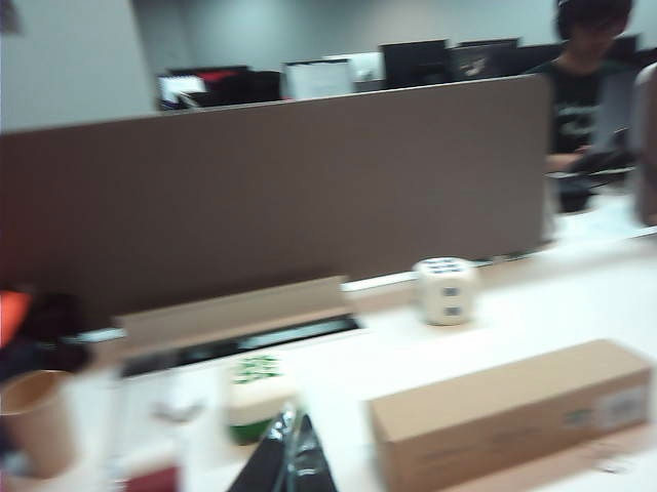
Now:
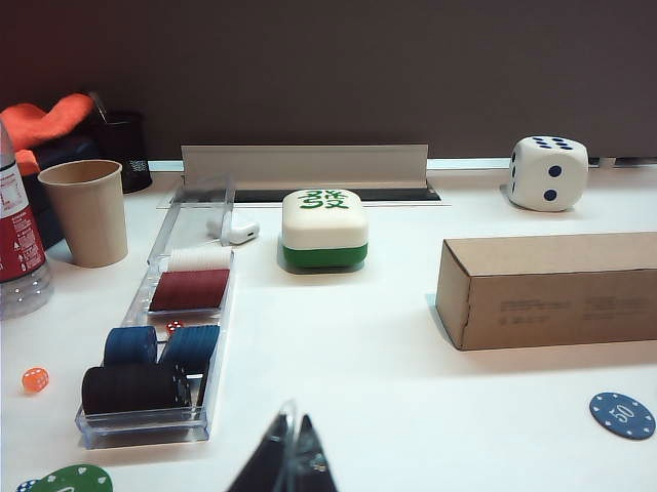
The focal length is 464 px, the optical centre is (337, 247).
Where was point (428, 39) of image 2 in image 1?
[328, 191]
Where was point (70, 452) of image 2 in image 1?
out of view
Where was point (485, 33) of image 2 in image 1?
[374, 179]
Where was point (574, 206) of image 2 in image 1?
[475, 315]
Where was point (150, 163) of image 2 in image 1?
[90, 334]
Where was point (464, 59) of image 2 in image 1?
[362, 201]
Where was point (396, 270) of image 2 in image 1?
[334, 420]
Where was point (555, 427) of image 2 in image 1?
out of view
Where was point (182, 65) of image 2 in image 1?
[110, 246]
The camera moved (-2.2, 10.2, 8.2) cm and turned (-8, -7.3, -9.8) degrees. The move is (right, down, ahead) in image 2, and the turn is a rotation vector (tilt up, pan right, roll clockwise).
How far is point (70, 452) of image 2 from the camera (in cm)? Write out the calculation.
Match in image 1: out of view, so can't triangulate
Estimated depth ≈ 28.0 cm
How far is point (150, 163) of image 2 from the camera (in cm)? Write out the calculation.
Match in image 1: (90, 334)
Lens distortion: small
Without the rotation = (90, 334) rotated by (8, 7.3, 9.8) degrees = (158, 230)
Parallax in y = 230 − 163 = 67 px
Pixels from centre = 230 − 247 = -17 px
Depth = (focal length × move down − pixels from centre × move ahead) / parallax = (464 × 10.2 − (-17) × 8.2) / 67 = (4732.8 − (-139.4)) / 67 = 4872.2 / 67 = 72.7 cm
